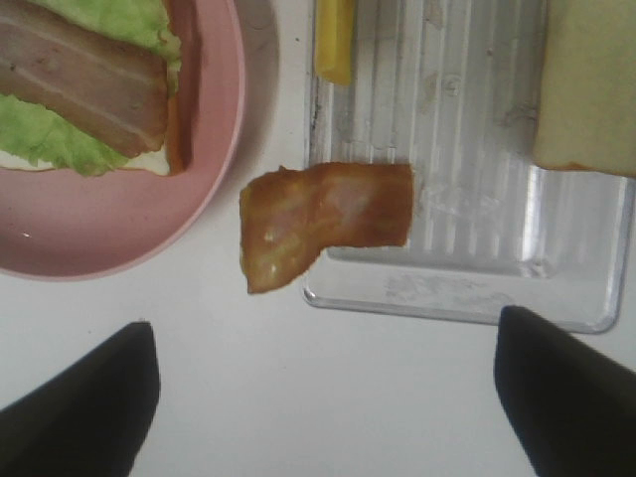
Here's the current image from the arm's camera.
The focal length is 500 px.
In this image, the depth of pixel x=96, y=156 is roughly 23.7 cm.
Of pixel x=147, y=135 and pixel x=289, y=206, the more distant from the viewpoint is pixel x=147, y=135.
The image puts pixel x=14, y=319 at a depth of 28.8 cm.
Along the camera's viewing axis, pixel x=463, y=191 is 24.8 cm out.
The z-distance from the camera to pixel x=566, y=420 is 9.1 cm.
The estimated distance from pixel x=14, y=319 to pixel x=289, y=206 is 20.4 cm.
